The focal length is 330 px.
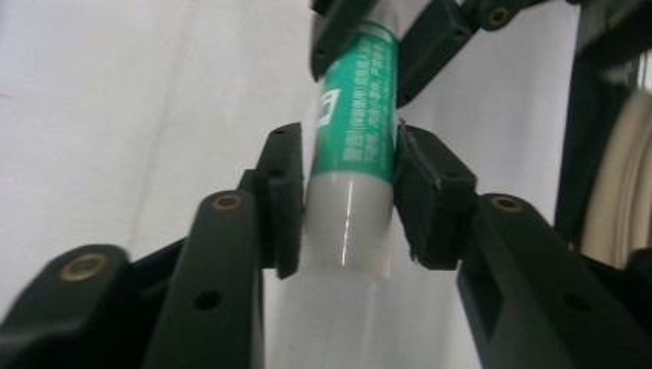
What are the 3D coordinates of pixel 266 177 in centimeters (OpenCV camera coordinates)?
(-1.3, -0.2, 7.5)

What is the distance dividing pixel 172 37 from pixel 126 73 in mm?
26

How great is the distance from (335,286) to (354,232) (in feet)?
0.261

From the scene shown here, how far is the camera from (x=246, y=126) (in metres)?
0.153

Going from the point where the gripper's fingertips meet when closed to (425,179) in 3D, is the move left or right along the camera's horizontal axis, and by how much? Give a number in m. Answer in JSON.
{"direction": "right", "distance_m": 0.018}

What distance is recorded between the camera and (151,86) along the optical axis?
14.8 centimetres

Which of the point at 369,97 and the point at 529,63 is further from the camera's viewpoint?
the point at 529,63

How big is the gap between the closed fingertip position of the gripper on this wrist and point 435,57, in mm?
50

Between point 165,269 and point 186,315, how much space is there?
26 mm

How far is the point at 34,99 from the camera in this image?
0.139 meters

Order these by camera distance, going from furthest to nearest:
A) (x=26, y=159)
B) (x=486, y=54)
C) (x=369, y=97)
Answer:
(x=486, y=54)
(x=26, y=159)
(x=369, y=97)

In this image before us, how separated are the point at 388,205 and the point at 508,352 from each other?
0.042 m

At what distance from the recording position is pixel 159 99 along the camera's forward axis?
0.148 metres

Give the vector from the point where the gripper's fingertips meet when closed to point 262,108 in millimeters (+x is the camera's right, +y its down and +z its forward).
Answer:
(-34, -31, 48)

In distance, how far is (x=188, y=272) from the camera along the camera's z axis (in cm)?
5.4

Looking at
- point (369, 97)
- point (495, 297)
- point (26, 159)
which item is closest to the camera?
point (495, 297)

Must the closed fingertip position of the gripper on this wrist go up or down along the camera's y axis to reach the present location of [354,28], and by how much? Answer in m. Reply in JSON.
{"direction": "up", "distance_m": 0.040}

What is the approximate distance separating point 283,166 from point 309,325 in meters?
0.099

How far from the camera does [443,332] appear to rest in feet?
0.530

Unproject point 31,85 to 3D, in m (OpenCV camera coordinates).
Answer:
(-0.124, -0.042, 0.139)

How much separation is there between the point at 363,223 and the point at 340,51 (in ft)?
0.175

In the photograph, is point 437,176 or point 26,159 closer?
point 437,176

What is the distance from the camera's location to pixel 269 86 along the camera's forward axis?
6.17 inches

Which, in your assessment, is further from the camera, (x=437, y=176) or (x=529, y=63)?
(x=529, y=63)

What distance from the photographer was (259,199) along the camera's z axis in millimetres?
76

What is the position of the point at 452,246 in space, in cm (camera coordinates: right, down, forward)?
(3.0, 1.5, 7.8)

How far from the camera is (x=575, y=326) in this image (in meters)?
0.046
